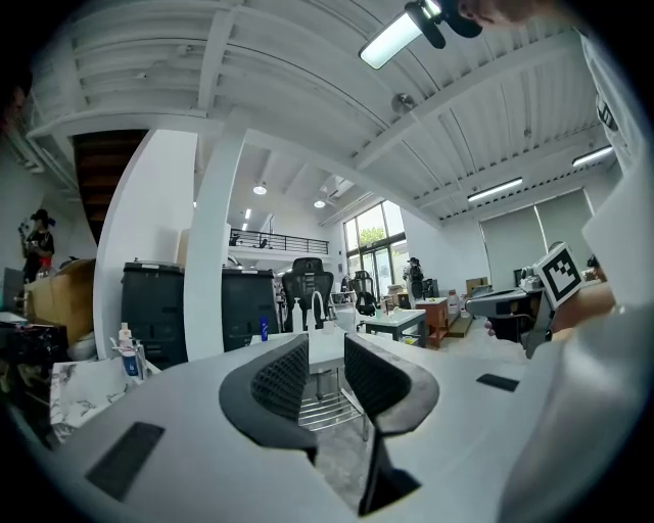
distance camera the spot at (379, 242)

The spot at (379, 242) appears at a camera distance of 603.5 cm.

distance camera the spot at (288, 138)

The spot at (288, 138) appears at a camera distance of 138.8 cm.

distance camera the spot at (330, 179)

The spot at (330, 179) appears at a camera distance of 595.5 cm.

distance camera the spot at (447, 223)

The spot at (447, 223) appears at a camera distance of 420.0 cm.

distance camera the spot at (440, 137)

The spot at (440, 137) appears at a camera distance of 148.0 cm.

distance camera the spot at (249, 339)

The spot at (249, 339) appears at a camera distance of 112.5 cm.

